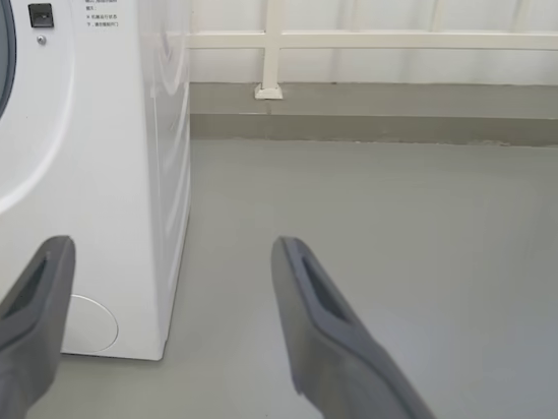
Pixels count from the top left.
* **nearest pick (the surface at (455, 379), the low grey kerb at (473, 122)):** the surface at (455, 379)
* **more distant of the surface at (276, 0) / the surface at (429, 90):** the surface at (429, 90)
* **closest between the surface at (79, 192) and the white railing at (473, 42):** the surface at (79, 192)
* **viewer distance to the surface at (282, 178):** 3.6 ft
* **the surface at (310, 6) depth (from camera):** 4.1 ft
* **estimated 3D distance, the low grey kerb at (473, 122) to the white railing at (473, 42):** 0.6 ft
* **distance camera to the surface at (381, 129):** 4.2 ft
